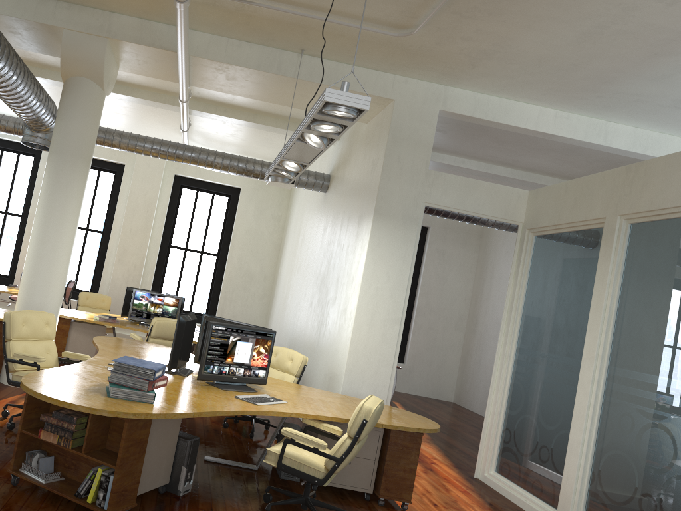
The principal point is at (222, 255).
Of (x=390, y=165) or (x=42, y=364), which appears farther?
(x=390, y=165)

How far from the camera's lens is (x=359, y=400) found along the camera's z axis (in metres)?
5.94

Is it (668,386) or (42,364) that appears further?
(42,364)

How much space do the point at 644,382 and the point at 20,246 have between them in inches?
472

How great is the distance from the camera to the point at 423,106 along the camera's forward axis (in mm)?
6939

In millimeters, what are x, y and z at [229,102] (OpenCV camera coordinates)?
(110, -2390, 9194)

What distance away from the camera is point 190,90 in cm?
824

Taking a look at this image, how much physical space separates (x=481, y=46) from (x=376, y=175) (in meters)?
1.81

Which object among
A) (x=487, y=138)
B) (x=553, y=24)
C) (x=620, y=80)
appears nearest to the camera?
(x=553, y=24)

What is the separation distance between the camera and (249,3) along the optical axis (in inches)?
229

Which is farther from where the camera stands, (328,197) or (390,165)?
(328,197)

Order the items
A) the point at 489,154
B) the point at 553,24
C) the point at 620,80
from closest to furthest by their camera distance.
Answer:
1. the point at 553,24
2. the point at 620,80
3. the point at 489,154

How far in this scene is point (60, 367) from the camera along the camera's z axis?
4.56m

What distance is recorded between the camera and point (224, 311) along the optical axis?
13610 millimetres

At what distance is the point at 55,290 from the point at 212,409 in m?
3.47

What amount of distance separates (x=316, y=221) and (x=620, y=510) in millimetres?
6190

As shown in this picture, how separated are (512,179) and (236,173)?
462 centimetres

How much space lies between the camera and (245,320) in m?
13.6

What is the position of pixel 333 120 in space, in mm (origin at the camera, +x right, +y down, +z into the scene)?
(775, -942, 4124)

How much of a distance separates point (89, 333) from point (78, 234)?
11.5m

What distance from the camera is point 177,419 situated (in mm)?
4411

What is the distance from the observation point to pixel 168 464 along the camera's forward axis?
14.4ft

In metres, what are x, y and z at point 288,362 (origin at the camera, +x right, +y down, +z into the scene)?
(0.78, 1.26, 6.98)
